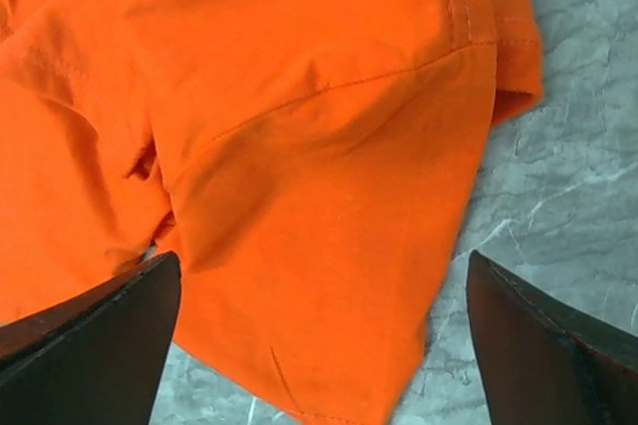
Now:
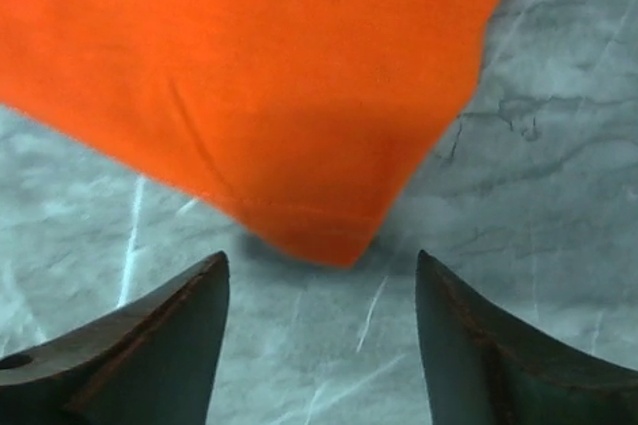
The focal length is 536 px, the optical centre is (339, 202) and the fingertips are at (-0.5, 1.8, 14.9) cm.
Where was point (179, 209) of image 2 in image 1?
[274, 417]
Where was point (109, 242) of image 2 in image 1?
out of view
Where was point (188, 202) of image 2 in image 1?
[278, 413]
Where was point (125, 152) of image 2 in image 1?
[246, 382]
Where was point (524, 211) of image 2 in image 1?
out of view
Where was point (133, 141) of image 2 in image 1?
[250, 377]
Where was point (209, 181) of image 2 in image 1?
[287, 401]
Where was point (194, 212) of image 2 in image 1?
[282, 419]
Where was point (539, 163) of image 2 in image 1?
[473, 398]
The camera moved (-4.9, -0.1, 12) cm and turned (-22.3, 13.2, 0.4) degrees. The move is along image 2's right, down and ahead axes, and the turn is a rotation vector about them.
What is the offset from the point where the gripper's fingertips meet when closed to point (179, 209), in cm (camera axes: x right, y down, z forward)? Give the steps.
Match in image 1: (274, 417)
Lens distortion: small
With the camera's turn undone = (274, 417) rotated by (22.3, -13.2, -0.4) degrees = (152, 203)
Disparity in x = 152 − 179 = -27 px
Pixels from centre = 152 − 339 = -187 px
Depth = (focal length × move right − pixels from centre × move ahead) ÷ disparity = (536 × (-4.9) − (-187) × 12) ÷ (-27) = (-2626.4 − (-2244)) ÷ (-27) = -382.4 ÷ (-27) = 14.2 cm
Right of the camera = (x − centre x) × depth ÷ focal length = (179 − 339) × 14.2 ÷ 536 = -4.2 cm
Down from the camera = (y − centre y) × depth ÷ focal length = (209 − 202) × 14.2 ÷ 536 = 0.2 cm
Offset = (right, down, depth) − fingertips = (-4.2, 0.2, 14.2) − (-0.5, 1.8, 14.9) = (-3.7, -1.6, -0.7) cm
If I closed now, would that point be between the fingertips? maybe
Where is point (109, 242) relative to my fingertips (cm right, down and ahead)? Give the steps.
Match in image 1: out of view, so can't triangulate
Estimated depth ≈ 16.2 cm
Right of the camera = (x − centre x) × depth ÷ focal length = (109 − 339) × 16.2 ÷ 536 = -7.0 cm
Down from the camera = (y − centre y) × depth ÷ focal length = (242 − 202) × 16.2 ÷ 536 = 1.2 cm
Offset = (right, down, depth) − fingertips = (-7.0, 1.2, 16.2) − (-0.5, 1.8, 14.9) = (-6.5, -0.6, 1.3) cm
If I closed now, would that point be between the fingertips? no
